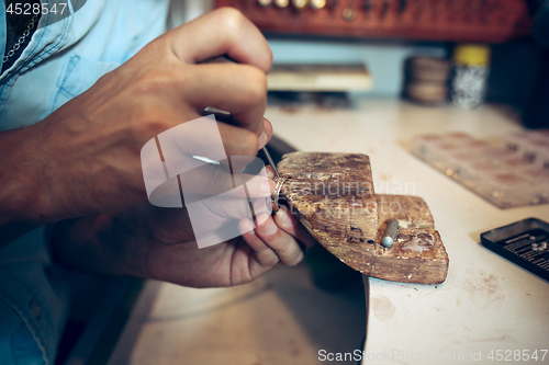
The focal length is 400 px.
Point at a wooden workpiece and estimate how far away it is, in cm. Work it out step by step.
Position in the image: (361, 218)
Edge pixels: (282, 161), (445, 277)
Size in the image = sqrt((445 - 282)^2 + (277 - 161)^2) = 200 px
Physical size ≈ 13.5 cm
Distance = focal length * physical size / size in the image = 400 * 13.5 / 200 = 27.0 cm
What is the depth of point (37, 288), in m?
0.34
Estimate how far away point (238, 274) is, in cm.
35.7
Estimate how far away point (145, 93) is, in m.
0.21
